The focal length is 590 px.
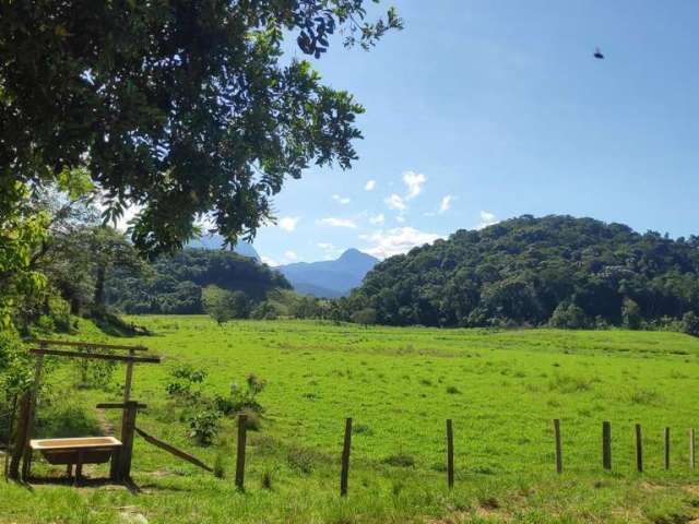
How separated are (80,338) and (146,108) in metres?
39.6

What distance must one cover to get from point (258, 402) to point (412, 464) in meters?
11.4

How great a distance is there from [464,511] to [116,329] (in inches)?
2173

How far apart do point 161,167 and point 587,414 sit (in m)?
30.1

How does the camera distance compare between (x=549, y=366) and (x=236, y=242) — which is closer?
(x=236, y=242)

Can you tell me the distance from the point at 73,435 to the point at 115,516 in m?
10.0

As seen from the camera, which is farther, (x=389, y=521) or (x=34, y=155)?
(x=389, y=521)

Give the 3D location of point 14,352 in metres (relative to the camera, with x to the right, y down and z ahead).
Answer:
(-9.79, 2.63, 17.38)

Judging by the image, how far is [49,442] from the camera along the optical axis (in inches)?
543

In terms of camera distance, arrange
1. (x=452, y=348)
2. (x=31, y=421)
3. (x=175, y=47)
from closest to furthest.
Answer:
(x=175, y=47) < (x=31, y=421) < (x=452, y=348)

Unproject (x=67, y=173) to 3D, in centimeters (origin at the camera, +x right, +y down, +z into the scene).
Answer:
(-379, -120, 799)

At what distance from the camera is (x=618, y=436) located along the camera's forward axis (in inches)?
1043

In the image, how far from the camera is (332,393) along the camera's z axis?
33.8 metres

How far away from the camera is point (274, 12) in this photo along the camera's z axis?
679cm

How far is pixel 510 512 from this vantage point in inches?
519

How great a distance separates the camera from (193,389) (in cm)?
3170

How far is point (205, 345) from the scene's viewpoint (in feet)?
190

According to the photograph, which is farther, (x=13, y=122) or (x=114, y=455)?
(x=114, y=455)

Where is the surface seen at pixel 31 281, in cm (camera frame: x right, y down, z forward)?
(-505, 30, 943)

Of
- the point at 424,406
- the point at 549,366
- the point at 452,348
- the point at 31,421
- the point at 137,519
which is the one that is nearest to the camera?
the point at 137,519

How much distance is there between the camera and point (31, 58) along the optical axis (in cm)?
539

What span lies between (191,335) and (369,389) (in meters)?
40.4

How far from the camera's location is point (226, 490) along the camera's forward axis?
13852 millimetres
